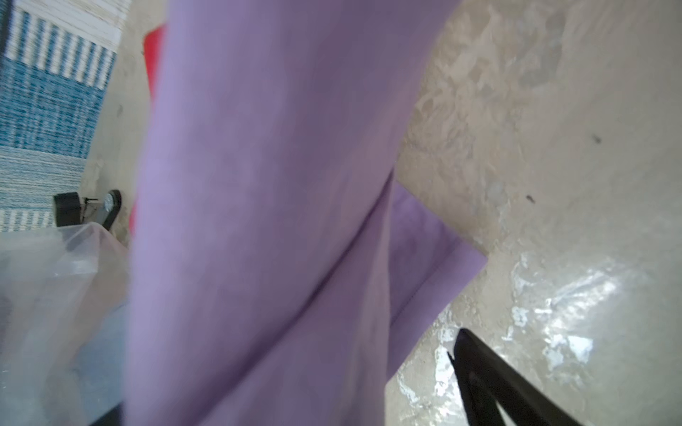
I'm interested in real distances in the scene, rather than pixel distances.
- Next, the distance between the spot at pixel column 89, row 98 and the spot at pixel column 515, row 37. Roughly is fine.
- Approx. 0.64 metres.
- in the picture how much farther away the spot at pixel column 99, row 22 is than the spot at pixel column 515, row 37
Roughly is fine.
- Approx. 0.24 metres.
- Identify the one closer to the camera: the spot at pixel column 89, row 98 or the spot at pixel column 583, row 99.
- The spot at pixel column 583, row 99.
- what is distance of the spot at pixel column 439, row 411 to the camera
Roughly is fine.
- Approx. 0.17 metres.
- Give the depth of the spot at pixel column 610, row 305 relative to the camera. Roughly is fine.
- Approx. 0.13 metres.
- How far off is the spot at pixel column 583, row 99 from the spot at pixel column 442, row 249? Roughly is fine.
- Approx. 0.11 metres.
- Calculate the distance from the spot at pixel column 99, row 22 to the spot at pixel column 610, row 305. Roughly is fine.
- Approx. 0.68 metres.
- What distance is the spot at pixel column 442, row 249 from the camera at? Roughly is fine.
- Approx. 0.16 metres.
